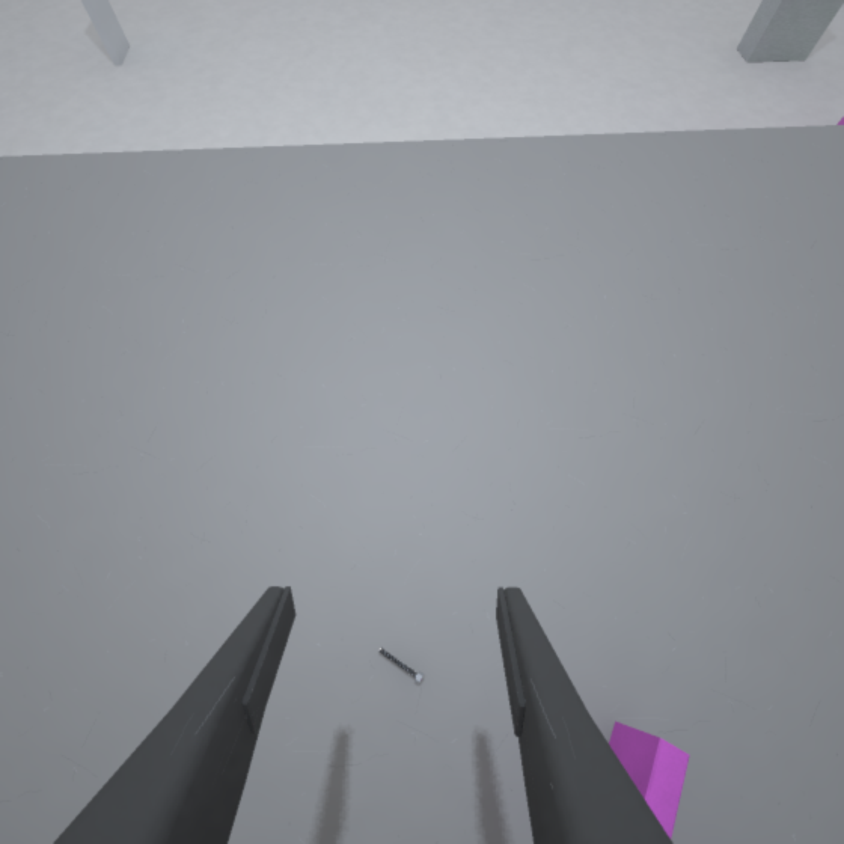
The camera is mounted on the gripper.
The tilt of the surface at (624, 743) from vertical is 0 deg.
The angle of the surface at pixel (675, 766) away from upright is 90 deg.
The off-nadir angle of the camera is 27 deg.
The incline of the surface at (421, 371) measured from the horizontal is 0 deg.
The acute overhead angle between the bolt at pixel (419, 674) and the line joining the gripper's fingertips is 31 deg.
